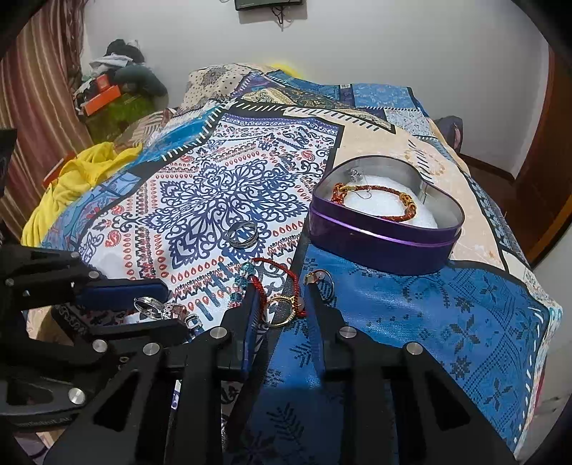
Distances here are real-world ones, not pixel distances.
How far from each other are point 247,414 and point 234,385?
0.016 metres

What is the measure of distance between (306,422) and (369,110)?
66.3cm

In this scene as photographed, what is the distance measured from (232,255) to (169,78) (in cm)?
179.0

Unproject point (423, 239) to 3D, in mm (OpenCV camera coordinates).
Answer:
(75, 1, 97)

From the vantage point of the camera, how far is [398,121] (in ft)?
1.508

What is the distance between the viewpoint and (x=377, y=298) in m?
0.109

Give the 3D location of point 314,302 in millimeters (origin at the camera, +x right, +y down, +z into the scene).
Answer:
(16, 30, 97)

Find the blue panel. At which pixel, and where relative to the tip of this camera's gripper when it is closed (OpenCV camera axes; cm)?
(447, 322), offset (8.7, 0.8, -4.5)

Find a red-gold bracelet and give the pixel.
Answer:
(375, 200)

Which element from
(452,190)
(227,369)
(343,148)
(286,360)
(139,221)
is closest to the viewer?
(227,369)

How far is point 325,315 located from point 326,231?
0.181 feet

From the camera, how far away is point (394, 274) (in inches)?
4.58

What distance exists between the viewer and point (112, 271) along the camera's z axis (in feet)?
0.361

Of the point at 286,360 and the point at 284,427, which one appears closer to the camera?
the point at 284,427

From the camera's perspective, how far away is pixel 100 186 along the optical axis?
0.170m

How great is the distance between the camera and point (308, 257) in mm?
138

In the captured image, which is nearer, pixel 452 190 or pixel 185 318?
pixel 185 318

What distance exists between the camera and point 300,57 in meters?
1.006

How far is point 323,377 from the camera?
0.205 ft
